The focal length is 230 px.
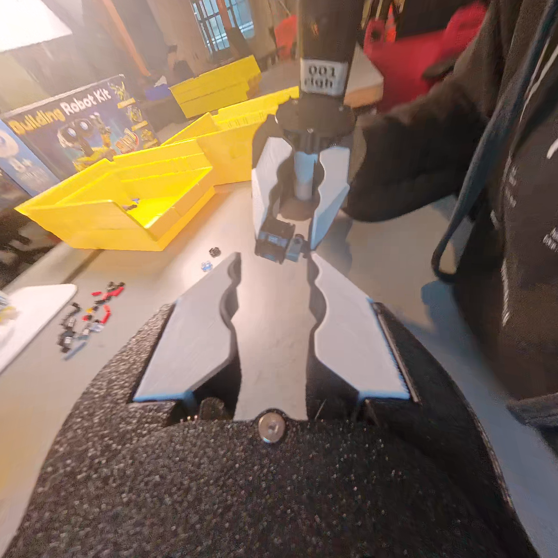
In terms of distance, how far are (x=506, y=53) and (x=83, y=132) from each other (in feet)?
2.318

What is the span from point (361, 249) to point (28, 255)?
277.1 cm

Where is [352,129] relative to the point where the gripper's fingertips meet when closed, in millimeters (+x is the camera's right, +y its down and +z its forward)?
(65, -117, 52)

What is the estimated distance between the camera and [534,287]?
12.0 centimetres

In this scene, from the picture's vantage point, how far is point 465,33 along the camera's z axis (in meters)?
0.701

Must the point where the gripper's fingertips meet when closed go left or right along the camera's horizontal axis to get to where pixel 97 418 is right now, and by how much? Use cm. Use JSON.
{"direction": "left", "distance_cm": 4.4}

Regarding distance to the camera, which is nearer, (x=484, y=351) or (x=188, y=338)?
(x=188, y=338)

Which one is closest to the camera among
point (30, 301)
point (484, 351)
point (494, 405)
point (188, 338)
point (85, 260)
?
point (188, 338)

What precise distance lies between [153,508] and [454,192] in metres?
0.383

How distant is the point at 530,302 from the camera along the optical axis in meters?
0.122

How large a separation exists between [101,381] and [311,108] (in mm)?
253

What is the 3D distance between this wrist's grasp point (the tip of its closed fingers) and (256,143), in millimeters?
116

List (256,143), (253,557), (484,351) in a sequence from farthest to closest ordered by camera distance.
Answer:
(256,143) → (484,351) → (253,557)

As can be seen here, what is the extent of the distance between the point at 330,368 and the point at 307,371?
0.134m

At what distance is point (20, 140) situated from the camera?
446 mm

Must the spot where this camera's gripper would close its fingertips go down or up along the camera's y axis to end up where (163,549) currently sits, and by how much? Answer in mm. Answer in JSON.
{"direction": "down", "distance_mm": 57}

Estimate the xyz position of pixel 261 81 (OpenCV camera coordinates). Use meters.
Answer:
(-0.076, -0.837, 0.994)

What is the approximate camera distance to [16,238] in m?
1.903

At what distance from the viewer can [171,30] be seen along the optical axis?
276.4 centimetres

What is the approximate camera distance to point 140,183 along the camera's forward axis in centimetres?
55.0

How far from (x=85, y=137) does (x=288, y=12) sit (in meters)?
4.918

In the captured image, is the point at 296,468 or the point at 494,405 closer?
the point at 296,468

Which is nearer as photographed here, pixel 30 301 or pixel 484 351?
pixel 484 351

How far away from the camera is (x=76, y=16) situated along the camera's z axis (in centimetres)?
48.0

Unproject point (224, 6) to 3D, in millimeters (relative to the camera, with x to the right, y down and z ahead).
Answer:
(-916, -4562, 3916)

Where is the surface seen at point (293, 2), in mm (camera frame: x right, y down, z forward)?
(205, -3870, 3273)

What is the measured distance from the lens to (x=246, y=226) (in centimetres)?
37.5
